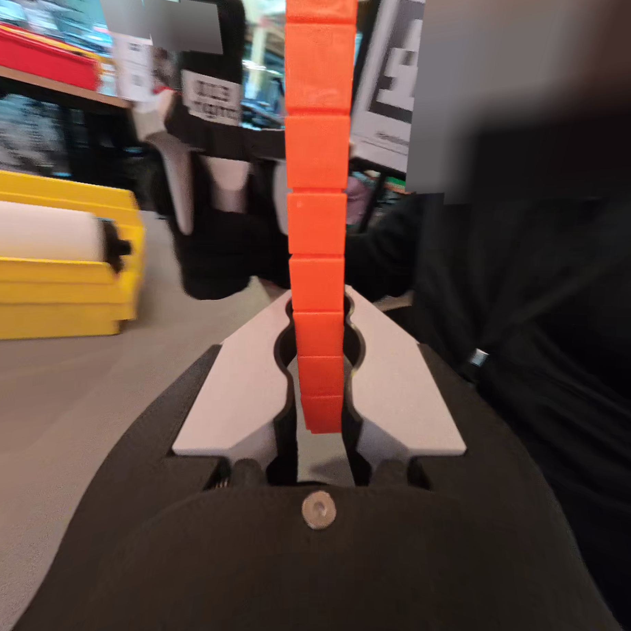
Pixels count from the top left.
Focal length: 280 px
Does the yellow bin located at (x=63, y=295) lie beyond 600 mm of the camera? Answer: No
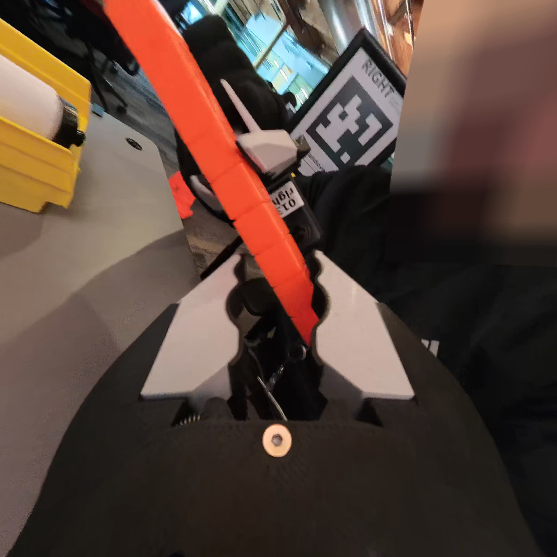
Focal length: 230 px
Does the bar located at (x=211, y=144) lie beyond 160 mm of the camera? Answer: No
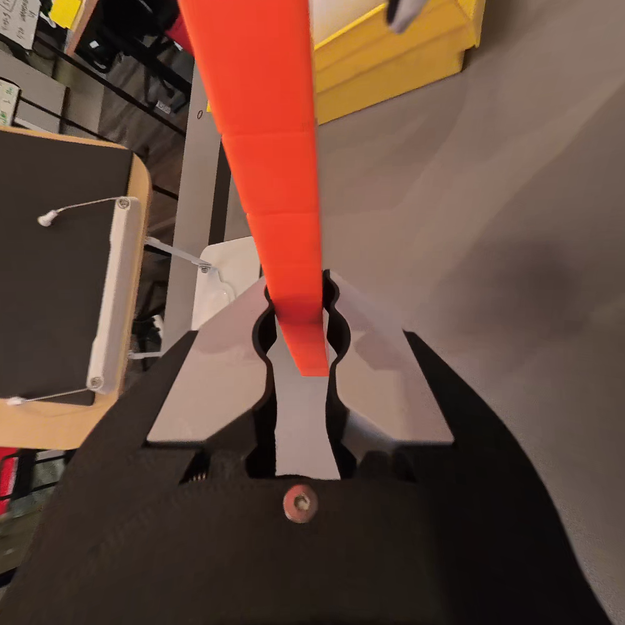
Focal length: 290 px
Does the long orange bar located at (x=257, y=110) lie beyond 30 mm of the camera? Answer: Yes
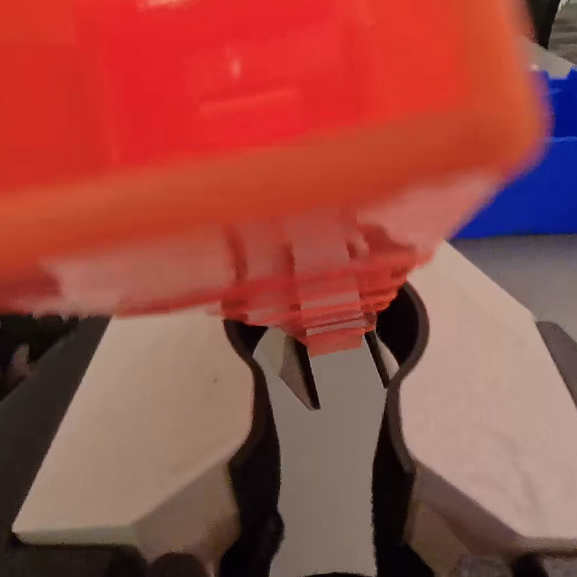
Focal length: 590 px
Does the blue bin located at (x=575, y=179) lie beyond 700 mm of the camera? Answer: No
